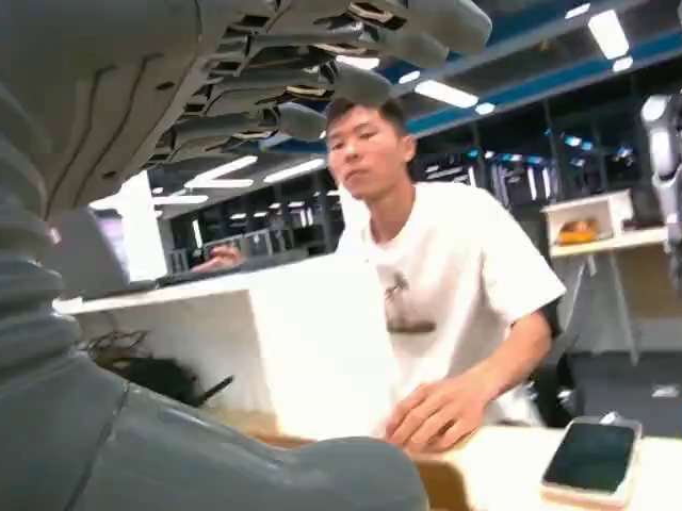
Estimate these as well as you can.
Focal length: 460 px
What's the distance from my viewpoint to the spot at pixel column 546, row 379?
Answer:
805 millimetres
Is the spot at pixel column 390, row 407 in front of the spot at pixel column 664, row 117, as seen from the camera?
Answer:
Yes
Is the spot at pixel column 358, row 269 nearer to the point the photo was taken from than the spot at pixel column 459, row 487?
Answer:
No
Give me the range from the camera to the spot at pixel column 229, row 383.
Answer:
775 millimetres
Quick one: depth of the spot at pixel column 361, row 144?
Answer:
751 millimetres
I want to know how far the spot at pixel column 358, row 269 is from the spot at pixel column 664, row 117.
Answer:
1478 millimetres
